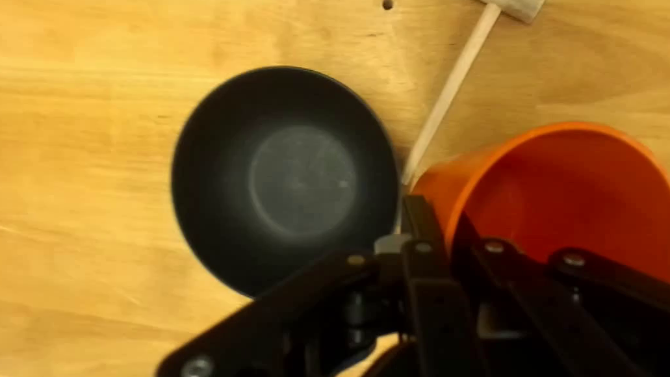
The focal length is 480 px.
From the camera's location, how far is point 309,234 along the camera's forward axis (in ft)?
1.329

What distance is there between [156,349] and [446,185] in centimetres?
38.3

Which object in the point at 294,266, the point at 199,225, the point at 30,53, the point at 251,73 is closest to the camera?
the point at 251,73

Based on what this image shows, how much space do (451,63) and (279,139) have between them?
15.2 centimetres

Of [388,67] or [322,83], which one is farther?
[388,67]

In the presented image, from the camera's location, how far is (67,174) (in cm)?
44.7

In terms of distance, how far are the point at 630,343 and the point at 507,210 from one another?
12.0cm

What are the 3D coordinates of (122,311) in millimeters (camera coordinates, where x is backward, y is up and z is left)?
(-453, -115, 198)

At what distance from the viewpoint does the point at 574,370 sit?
76 mm

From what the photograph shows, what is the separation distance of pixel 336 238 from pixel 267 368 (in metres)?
0.313

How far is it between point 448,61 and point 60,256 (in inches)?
15.51

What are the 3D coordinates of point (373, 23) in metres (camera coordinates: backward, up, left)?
(-0.379, 0.132, -0.031)

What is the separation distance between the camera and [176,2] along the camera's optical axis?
0.409 metres

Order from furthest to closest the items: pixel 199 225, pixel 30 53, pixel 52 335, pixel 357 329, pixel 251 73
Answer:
1. pixel 52 335
2. pixel 30 53
3. pixel 199 225
4. pixel 251 73
5. pixel 357 329

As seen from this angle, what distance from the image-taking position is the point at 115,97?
0.429 meters

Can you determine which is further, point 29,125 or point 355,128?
point 29,125

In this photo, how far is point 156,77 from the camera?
41.9 centimetres

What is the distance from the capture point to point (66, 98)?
1.438 feet

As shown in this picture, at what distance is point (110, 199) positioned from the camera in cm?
44.2

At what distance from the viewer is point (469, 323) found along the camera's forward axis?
0.090m

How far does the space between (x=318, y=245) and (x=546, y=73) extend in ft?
0.743

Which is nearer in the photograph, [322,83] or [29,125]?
[322,83]

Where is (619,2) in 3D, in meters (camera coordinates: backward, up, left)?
(-0.344, 0.137, -0.210)
